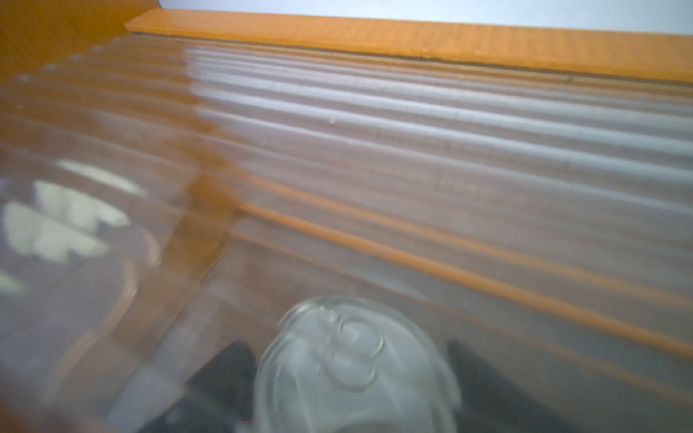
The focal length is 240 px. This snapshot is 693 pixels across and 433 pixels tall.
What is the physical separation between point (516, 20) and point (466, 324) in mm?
320

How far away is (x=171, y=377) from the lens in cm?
15.7

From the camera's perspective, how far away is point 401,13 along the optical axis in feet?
1.065

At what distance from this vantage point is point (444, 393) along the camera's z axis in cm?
8.7

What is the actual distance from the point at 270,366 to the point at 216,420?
0.020 m

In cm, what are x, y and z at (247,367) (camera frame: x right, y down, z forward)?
(-3.8, 5.5, 9.1)

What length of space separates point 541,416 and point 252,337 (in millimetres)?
163

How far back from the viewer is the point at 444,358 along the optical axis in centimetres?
9.6

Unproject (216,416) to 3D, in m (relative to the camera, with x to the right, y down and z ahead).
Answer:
(-0.042, 0.061, 0.078)

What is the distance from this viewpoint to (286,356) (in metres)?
0.091

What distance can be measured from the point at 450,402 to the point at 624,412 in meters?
0.135

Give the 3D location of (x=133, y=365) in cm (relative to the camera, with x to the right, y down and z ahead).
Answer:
(-14.6, 9.8, 16.4)

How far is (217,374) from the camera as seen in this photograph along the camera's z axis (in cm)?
7.2

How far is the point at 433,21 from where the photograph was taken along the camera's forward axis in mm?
315

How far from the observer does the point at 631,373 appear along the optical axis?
5.74 inches

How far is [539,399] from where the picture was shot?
0.141 meters
